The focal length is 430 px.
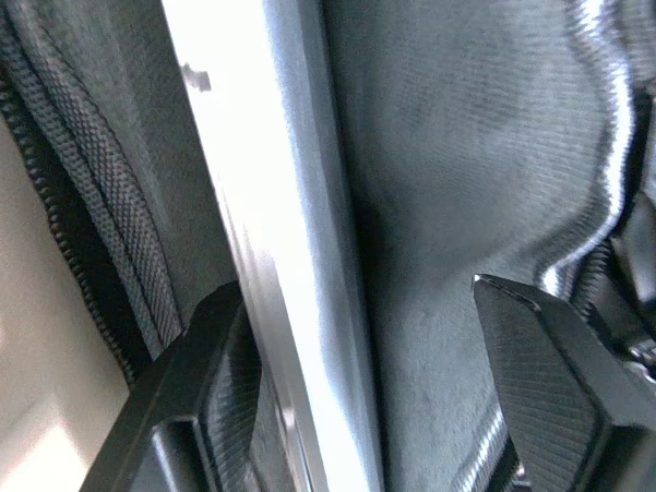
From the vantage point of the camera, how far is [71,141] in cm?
8.0

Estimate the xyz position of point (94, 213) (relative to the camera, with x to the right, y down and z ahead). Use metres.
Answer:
(-0.048, -0.007, 0.087)

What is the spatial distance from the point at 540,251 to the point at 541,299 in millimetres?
19

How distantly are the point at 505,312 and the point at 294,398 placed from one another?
0.046m

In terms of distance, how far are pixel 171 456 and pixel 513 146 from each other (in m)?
0.081

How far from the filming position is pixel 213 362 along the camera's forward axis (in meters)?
0.068

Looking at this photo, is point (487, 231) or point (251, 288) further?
point (487, 231)

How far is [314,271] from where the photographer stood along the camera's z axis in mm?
85

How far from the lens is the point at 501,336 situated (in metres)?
0.090

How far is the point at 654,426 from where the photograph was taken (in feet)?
0.185

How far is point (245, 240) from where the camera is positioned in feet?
0.215

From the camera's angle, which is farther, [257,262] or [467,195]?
[467,195]

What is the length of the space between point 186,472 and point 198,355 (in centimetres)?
1.7

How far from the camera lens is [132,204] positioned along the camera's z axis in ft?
0.281

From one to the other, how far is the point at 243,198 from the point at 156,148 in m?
0.028

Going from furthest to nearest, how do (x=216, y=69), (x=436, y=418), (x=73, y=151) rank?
(x=436, y=418) → (x=73, y=151) → (x=216, y=69)

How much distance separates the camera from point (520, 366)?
0.081 metres

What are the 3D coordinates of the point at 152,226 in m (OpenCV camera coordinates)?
(-0.036, -0.004, 0.088)

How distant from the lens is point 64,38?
7.1 centimetres

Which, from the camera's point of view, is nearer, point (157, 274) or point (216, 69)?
point (216, 69)

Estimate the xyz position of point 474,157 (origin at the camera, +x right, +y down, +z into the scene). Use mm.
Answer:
(31, -19, 92)

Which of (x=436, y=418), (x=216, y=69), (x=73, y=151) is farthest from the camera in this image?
(x=436, y=418)

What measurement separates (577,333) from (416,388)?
0.088m
